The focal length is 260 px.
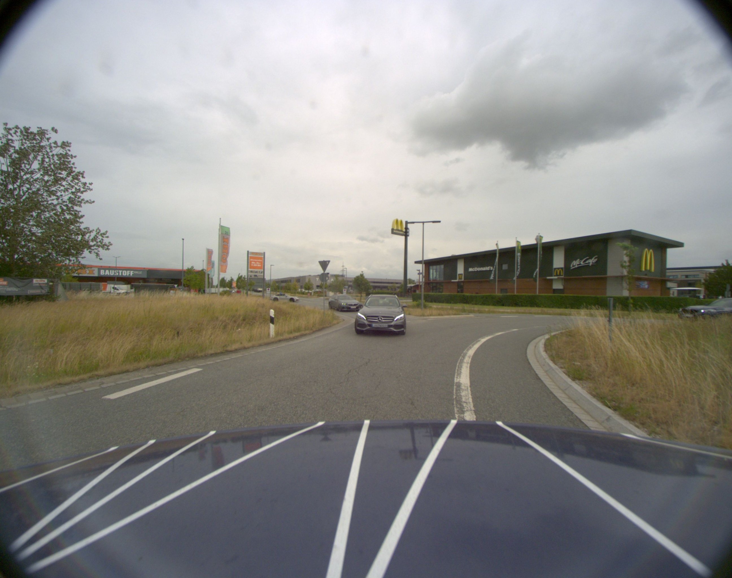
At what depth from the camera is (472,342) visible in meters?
8.64

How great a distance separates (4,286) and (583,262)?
2098 inches

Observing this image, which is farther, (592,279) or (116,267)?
(116,267)

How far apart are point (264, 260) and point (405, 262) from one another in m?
39.3

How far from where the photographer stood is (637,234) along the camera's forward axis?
98.9 ft

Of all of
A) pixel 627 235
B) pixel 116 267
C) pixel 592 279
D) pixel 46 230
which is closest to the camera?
pixel 46 230

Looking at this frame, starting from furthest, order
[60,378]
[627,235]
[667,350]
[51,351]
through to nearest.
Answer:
[627,235] > [51,351] > [667,350] > [60,378]

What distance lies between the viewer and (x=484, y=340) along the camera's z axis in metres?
8.99

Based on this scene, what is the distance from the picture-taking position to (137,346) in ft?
19.9

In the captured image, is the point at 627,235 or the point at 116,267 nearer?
the point at 627,235

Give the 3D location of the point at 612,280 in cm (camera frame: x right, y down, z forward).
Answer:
(3101, -140, 3252)

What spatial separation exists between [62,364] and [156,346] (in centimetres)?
159

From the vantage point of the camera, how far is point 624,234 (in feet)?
99.0

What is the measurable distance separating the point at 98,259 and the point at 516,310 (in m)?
34.4

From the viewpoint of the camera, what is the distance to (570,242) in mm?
35129

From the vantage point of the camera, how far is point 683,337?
6515mm

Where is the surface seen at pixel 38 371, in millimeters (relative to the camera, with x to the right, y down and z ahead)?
(-6238, 1513, 4873)

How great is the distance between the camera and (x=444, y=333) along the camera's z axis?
10.6m

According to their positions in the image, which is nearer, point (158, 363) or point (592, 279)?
point (158, 363)

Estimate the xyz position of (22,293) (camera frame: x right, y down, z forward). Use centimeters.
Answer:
(-1866, 11, 1392)

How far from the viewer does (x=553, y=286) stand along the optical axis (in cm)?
3868

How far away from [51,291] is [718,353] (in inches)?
1034

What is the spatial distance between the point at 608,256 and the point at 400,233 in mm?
41048
